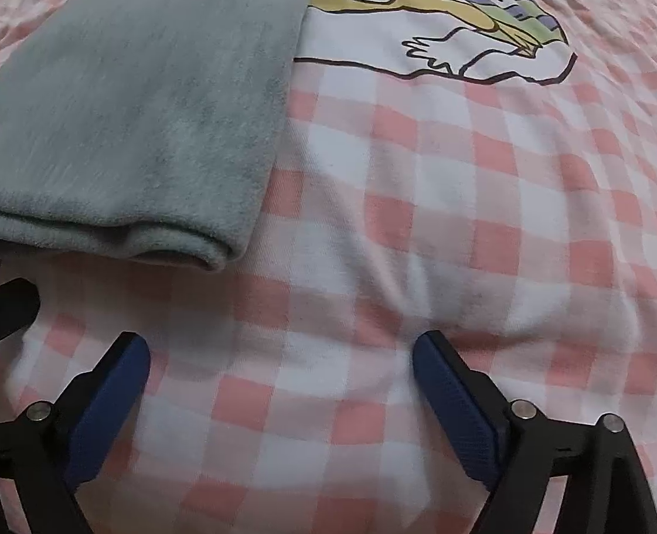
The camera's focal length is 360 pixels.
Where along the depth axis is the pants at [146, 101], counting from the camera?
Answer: 3.4 in.
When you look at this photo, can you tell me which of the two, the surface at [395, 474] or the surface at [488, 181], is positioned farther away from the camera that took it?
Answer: The surface at [488, 181].
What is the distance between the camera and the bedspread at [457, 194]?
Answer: 4.2 in.
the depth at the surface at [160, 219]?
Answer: 2.9 in.
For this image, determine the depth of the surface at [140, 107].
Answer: 3.3 in.
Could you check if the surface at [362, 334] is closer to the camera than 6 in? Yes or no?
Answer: Yes.
